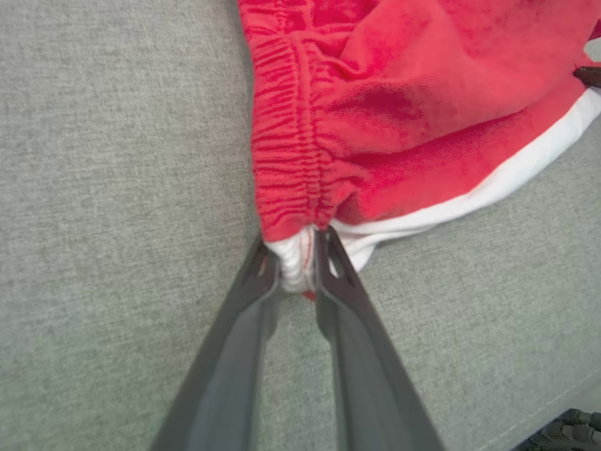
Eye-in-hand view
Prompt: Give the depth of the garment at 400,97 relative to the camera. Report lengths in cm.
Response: 10.6

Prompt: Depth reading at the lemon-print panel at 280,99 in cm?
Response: Lemon-print panel not visible.

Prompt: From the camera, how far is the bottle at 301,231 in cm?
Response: Not in frame.

